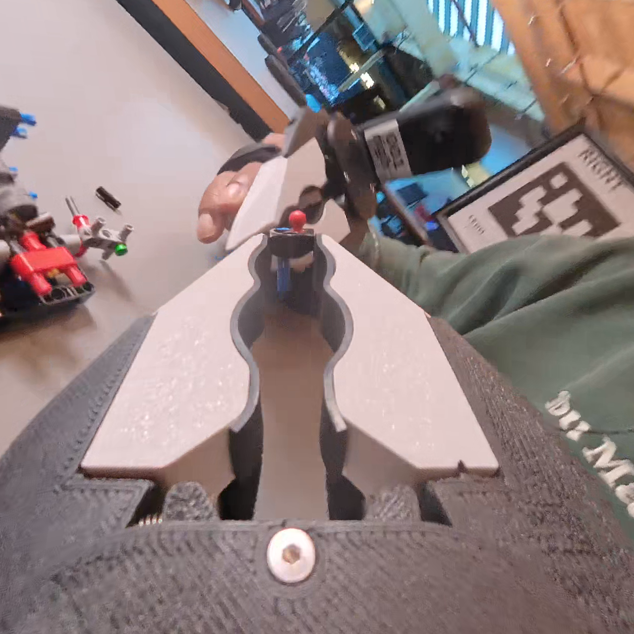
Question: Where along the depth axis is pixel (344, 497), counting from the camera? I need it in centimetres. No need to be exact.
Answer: approximately 24 centimetres

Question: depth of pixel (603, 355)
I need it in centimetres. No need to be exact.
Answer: approximately 31 centimetres

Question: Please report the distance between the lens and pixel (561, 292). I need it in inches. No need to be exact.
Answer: approximately 14 inches

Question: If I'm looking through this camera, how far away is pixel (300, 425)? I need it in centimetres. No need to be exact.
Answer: approximately 28 centimetres

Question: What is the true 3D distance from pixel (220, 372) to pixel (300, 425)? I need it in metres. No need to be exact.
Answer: approximately 0.21 metres

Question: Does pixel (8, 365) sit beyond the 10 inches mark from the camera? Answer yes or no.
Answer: no

